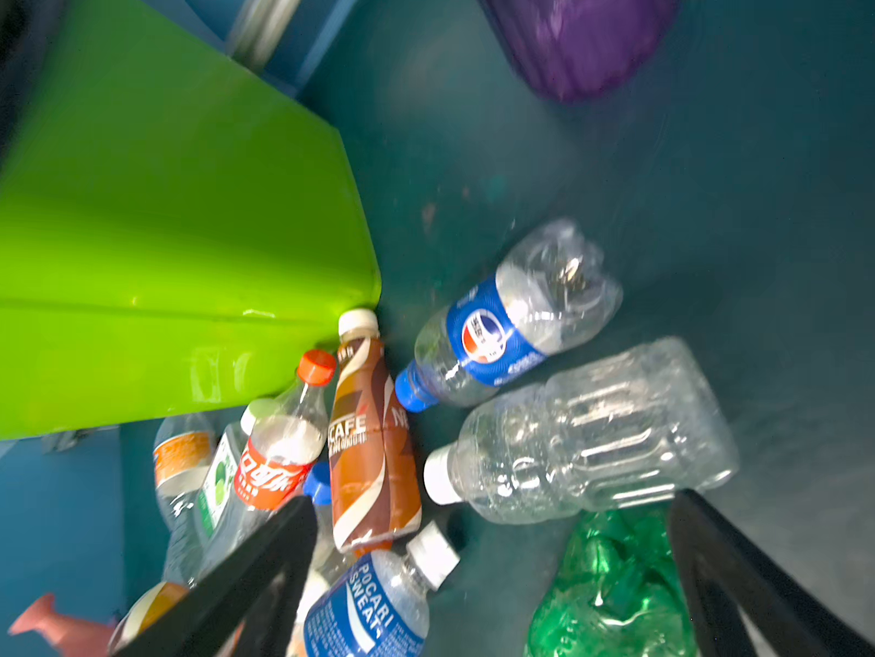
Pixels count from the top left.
If the robot grabbed at the view's centre and missed the crushed green bottle at pixel (608, 581), on which side of the crushed green bottle at pixel (608, 581) did that attempt land, right or left?

left

After a 180-degree roll of the camera about its lens axis, is the crushed green bottle at pixel (608, 581) pictured to the left or right of the white cap at pixel (442, 476)?

left

If you convert top-origin pixel y to y-up coordinates using y' = height - y, which has the smaller y', the crushed green bottle at pixel (608, 581) or the white cap at pixel (442, 476)?

the crushed green bottle

Rotate this image 180 degrees: would the crushed green bottle at pixel (608, 581) then appear lower than the white cap at pixel (442, 476)?

no

Would a student be correct in claiming the camera is closer to the crushed green bottle at pixel (608, 581) than to the blue cap at pixel (415, 390)?

yes

